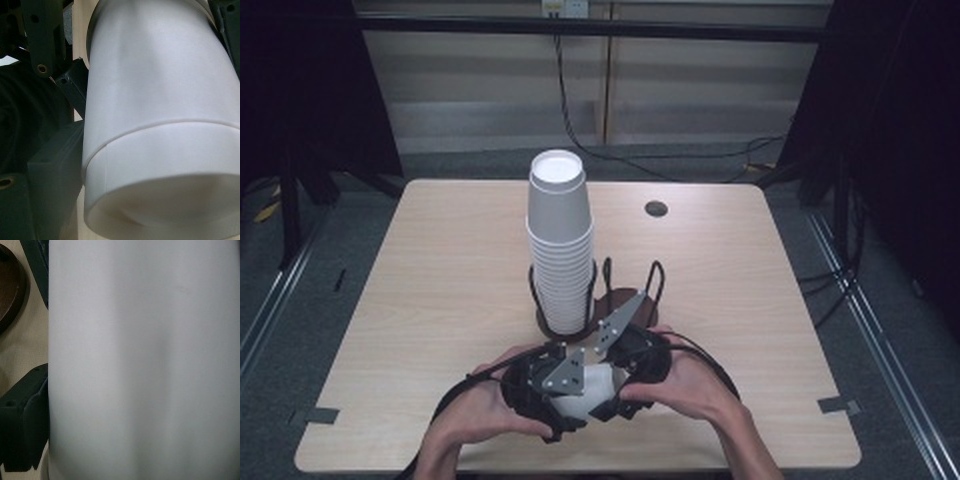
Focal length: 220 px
How far back from the lens is the cup seen at (169,140)?
A. 3.2 in
B. 1.2 in
C. 0.7 in
D. 1.9 in
Answer: D. 1.9 in
Give me the depth of the surface at (229,193).
A. 2.1 in
B. 1.0 in
C. 0.5 in
Answer: A. 2.1 in
Going by depth from the camera, is the surface at (74,146) the nearer one relative to the surface at (210,154)?
A. Yes
B. No
Answer: B. No
Not the pixel distance, the real one: how far is the cup seen at (169,140) from the surface at (74,146)?
A. 2.2 in
B. 3.6 in
C. 1.3 in
Answer: C. 1.3 in
camera to the surface at (144,14) distance pls
A. 1.4 in
B. 2.9 in
Answer: B. 2.9 in
Estimate how far from the lens the surface at (33,20) is.
A. 3.6 in
B. 1.9 in
Answer: A. 3.6 in
